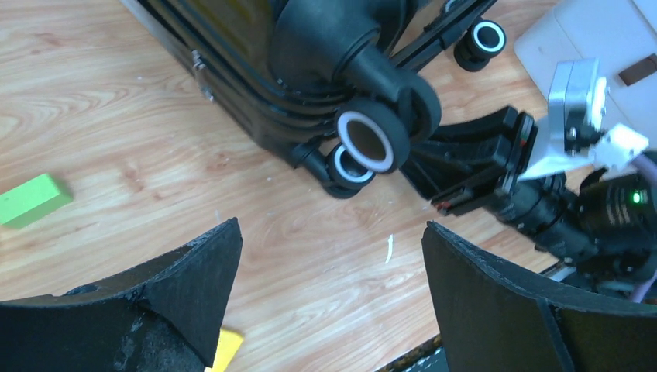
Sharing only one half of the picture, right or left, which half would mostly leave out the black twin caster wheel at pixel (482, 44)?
Left
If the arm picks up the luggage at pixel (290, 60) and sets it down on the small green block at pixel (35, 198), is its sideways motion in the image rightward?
No
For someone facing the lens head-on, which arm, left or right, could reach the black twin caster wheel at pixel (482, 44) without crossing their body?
Left
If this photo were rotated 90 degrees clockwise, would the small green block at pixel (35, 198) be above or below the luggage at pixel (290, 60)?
Above
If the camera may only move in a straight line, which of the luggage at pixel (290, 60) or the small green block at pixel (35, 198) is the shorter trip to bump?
The luggage
